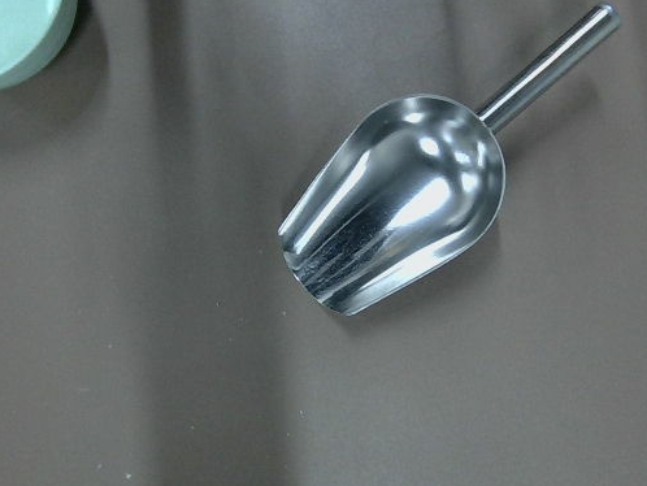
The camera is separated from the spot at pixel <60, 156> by 405 mm.
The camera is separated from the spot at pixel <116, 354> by 394 mm.
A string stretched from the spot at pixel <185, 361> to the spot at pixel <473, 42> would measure 278 mm.
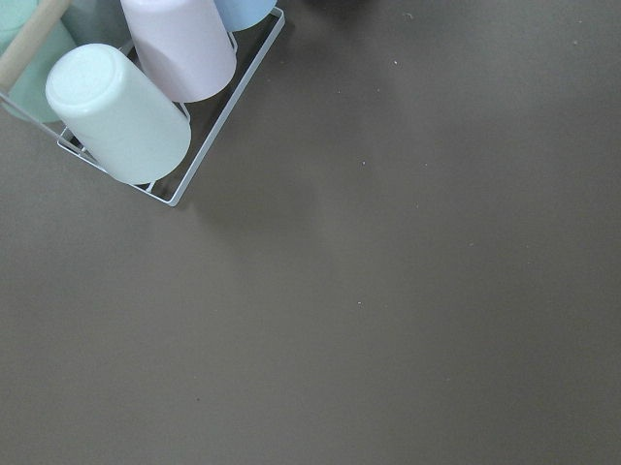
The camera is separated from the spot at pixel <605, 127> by 435 mm.
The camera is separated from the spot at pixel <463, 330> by 406 mm.
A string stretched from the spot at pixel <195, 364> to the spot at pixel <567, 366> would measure 331 mm.
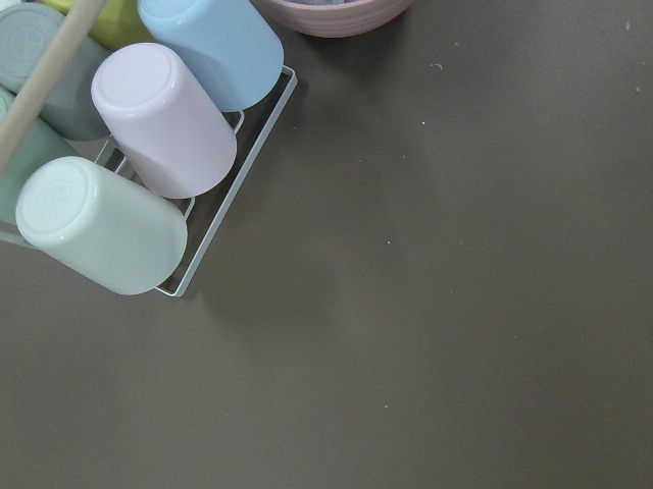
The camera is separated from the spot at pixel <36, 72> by 271 mm.
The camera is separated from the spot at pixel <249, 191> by 423 mm.
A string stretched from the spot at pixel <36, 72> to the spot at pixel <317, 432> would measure 318 mm.
